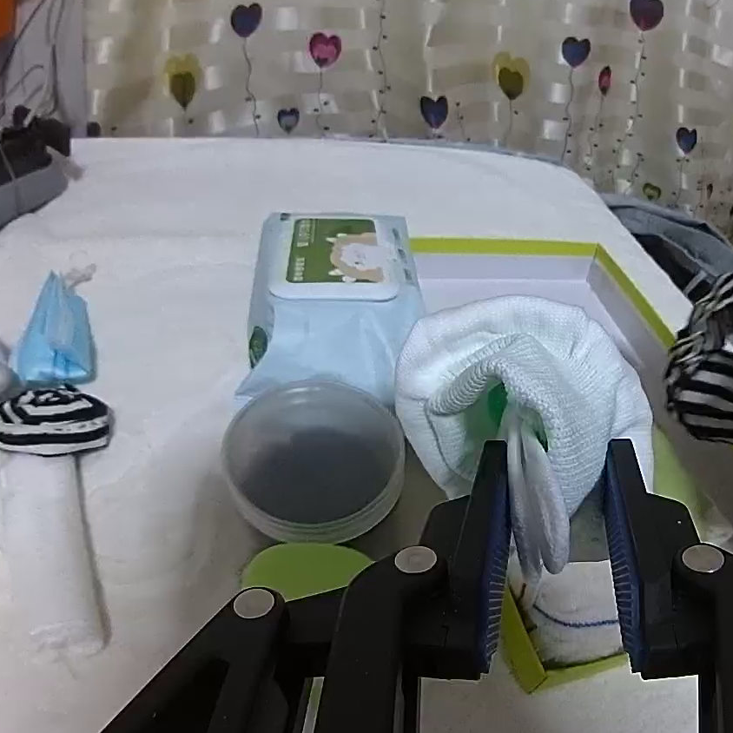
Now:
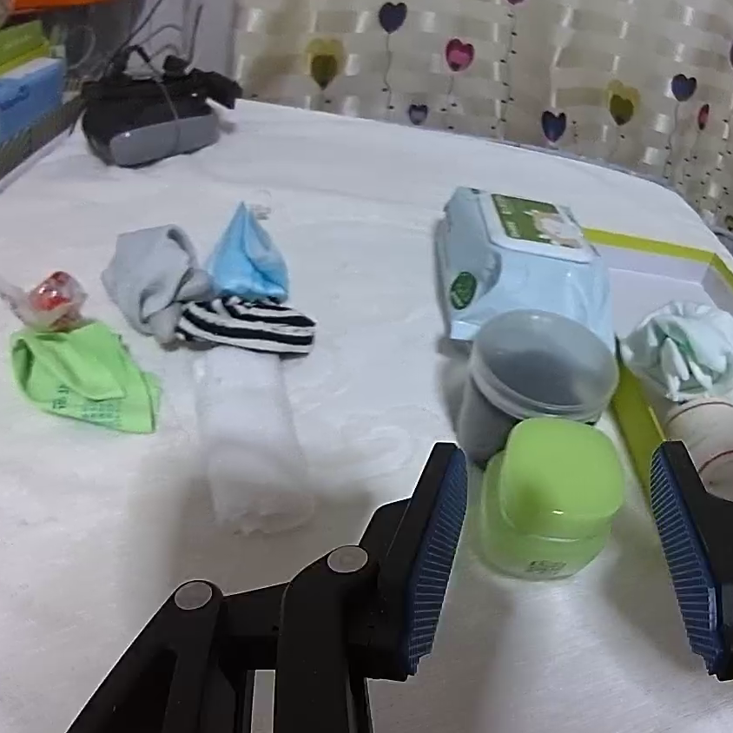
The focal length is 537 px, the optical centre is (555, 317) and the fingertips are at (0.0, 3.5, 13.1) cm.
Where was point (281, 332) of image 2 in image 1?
[66, 431]
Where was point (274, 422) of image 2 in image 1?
[60, 539]
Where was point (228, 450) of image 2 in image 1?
[24, 572]
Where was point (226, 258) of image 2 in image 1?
[29, 344]
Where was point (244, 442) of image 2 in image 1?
[35, 563]
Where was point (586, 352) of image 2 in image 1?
[356, 429]
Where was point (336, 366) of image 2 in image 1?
[139, 454]
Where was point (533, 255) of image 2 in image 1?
[317, 302]
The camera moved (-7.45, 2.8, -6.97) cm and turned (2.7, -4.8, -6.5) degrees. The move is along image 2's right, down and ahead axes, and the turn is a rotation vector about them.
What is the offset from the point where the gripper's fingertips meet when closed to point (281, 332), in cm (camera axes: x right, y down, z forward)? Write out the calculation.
In image 1: (66, 431)
Lens distortion: too large to triangulate
Depth ≈ 25.1 cm
Right of the camera ≈ -14.1 cm
Down from the camera ≈ 0.7 cm
Offset = (right, down, depth) - fingertips = (-14.1, 0.7, 25.1) - (0.0, 3.5, 13.1) = (-14.1, -2.8, 12.0) cm
Would closing now pinch that exact spot? no
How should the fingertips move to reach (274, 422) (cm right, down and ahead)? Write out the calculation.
In image 1: (60, 539)
Lens distortion: too large to triangulate
Depth ≈ 21.8 cm
Right of the camera ≈ -12.8 cm
Down from the camera ≈ 4.8 cm
Offset = (right, down, depth) - fingertips = (-12.8, 4.8, 21.8) - (0.0, 3.5, 13.1) = (-12.8, 1.3, 8.7) cm
Would closing now pinch that exact spot? no
